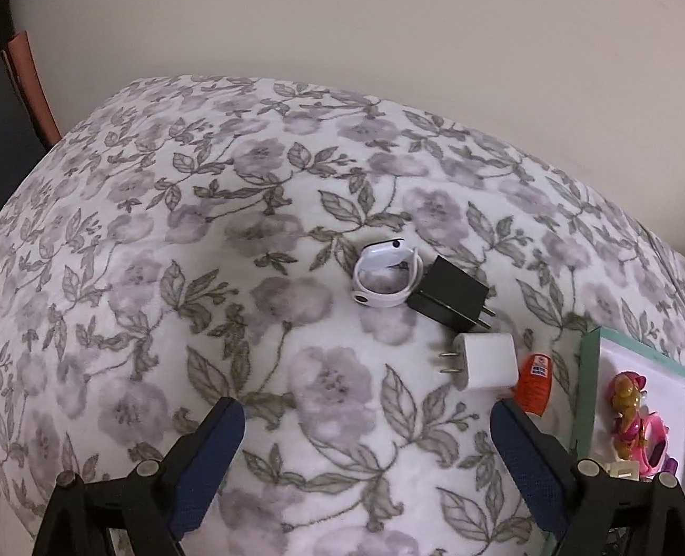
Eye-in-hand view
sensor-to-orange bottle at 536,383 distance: 20.5cm
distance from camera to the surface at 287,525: 16.9cm
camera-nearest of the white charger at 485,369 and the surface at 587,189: the white charger at 485,369
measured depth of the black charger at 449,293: 23.3cm
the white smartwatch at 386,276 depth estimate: 27.0cm
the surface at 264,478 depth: 18.6cm
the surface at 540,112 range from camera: 34.0cm
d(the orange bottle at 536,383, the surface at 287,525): 21.1cm
